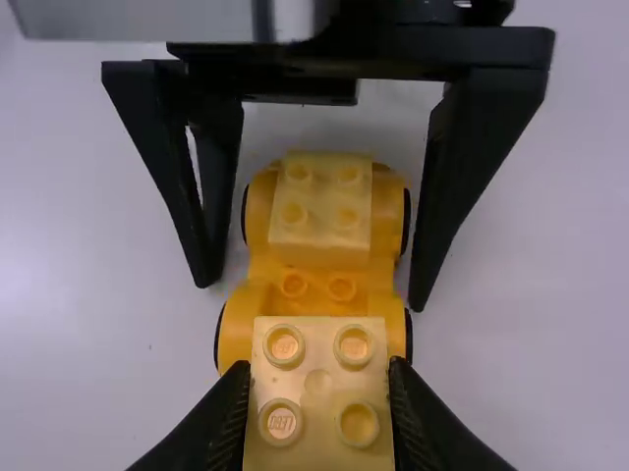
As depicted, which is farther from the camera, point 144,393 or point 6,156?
point 6,156

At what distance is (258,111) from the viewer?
0.648 feet

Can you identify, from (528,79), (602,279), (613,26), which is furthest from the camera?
(613,26)

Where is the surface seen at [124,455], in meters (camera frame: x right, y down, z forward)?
(-0.065, 0.073, 0.129)

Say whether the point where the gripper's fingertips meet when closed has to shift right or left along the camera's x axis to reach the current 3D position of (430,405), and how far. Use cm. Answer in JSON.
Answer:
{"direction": "right", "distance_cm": 2.0}

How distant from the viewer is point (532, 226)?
0.525 feet

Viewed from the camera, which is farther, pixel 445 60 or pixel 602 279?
pixel 602 279

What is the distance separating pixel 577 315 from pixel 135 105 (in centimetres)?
16.7

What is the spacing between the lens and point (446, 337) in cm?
14.1

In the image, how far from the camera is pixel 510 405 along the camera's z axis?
0.13 meters

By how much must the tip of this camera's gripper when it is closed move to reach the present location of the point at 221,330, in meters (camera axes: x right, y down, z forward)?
(-0.029, -0.008, 0.019)

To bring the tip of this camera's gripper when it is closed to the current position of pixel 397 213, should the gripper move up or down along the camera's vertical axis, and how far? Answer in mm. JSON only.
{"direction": "up", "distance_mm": 44}

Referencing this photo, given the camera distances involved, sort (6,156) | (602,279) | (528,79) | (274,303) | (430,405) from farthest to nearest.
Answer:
(6,156), (602,279), (274,303), (528,79), (430,405)

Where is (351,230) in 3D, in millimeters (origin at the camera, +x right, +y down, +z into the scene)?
(11, -3, 121)

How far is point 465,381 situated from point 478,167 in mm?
76

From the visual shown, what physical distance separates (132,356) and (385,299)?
0.319 feet

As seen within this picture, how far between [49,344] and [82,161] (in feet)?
0.30

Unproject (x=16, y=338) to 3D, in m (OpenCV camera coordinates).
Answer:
(-0.117, 0.038, 0.150)

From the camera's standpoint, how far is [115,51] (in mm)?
226

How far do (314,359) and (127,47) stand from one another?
227 mm

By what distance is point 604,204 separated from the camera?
6.41 inches

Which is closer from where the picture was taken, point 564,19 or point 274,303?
point 274,303

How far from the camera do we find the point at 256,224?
0.443ft

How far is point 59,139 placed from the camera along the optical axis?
19.6cm

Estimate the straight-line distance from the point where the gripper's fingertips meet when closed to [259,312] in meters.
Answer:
0.03

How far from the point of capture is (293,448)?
0.08 meters
